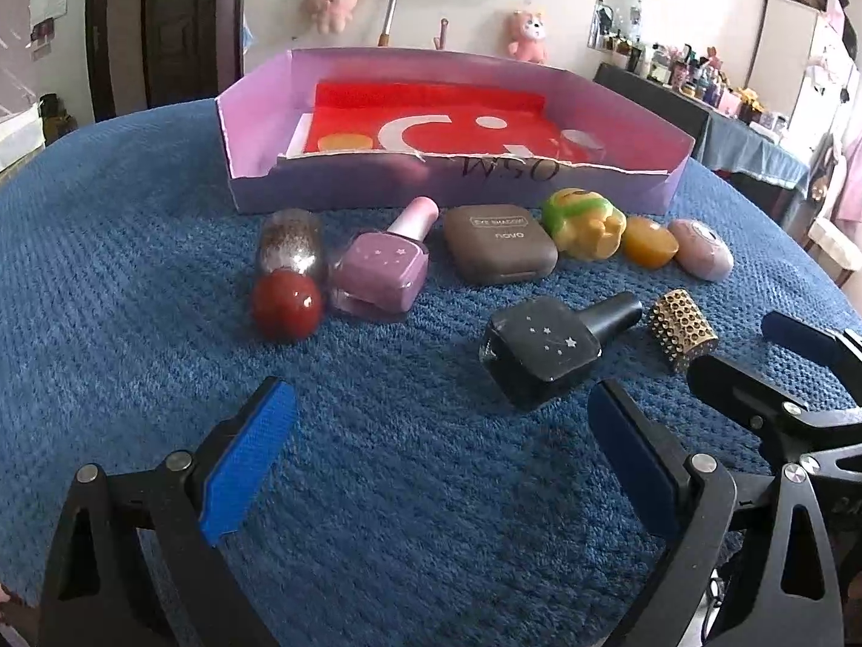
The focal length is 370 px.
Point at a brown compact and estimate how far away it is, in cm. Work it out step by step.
Location: (497, 244)
Edge pixels: (448, 246), (553, 242)
Size in the image = sqrt((553 - 448)^2 + (246 - 242)^2) = 105 px
Real size: about 5.1 cm
Depth = focal length * real size / size in the image = 370 * 5.1 / 105 = 18.0 cm
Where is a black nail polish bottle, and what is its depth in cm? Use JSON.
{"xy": [538, 348], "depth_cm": 11.8}
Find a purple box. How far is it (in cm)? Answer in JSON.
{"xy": [639, 154], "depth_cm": 27.3}
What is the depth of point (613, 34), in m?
1.297
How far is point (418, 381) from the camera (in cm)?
12.9
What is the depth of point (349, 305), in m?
0.150
